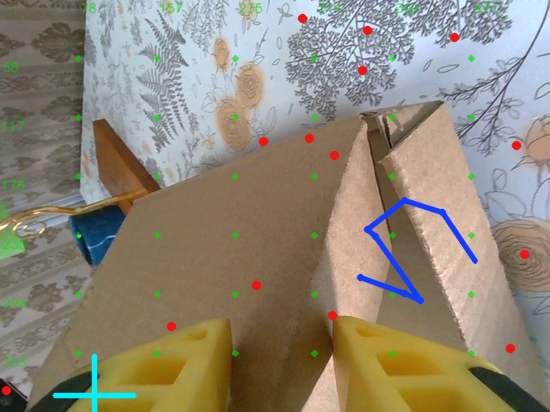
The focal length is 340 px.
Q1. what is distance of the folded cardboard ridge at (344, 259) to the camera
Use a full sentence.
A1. The z-distance from the camera to the folded cardboard ridge at (344, 259) is 10.9 cm.

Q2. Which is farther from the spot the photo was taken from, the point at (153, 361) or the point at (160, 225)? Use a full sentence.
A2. Between the point at (153, 361) and the point at (160, 225), the one lying at greater depth is the point at (160, 225).

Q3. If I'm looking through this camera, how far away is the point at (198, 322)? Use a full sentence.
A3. The photo places the point at (198, 322) at a depth of 12.6 cm.

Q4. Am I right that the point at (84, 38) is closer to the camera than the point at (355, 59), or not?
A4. no

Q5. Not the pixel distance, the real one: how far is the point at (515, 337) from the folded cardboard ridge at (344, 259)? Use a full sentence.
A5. Taking depth into account, the point at (515, 337) and the folded cardboard ridge at (344, 259) are 11.2 cm apart.

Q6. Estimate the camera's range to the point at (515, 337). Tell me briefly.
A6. The depth of the point at (515, 337) is 15.6 cm.

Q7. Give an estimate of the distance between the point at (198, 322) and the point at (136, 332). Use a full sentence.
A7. The Euclidean distance from the point at (198, 322) to the point at (136, 332) measures 5.3 cm.

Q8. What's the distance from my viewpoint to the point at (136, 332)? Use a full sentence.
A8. In this image, the depth of the point at (136, 332) is roughly 15.9 cm.

